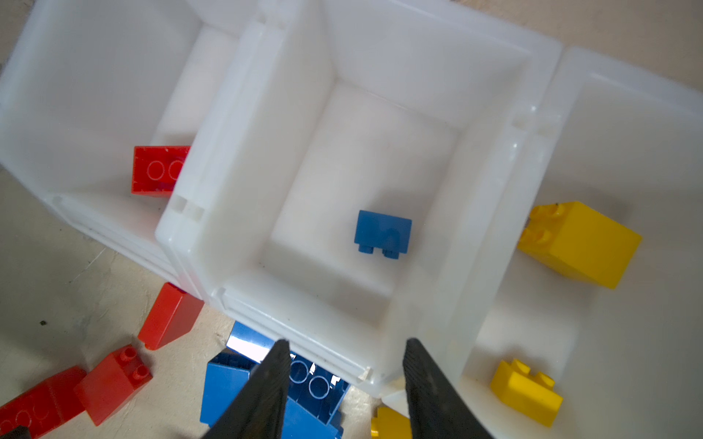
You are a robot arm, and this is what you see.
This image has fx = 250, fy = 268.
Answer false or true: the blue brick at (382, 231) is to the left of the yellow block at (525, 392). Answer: true
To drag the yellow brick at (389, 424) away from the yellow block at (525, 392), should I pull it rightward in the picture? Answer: no
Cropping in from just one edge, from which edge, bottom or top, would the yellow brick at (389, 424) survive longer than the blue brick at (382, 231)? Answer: top
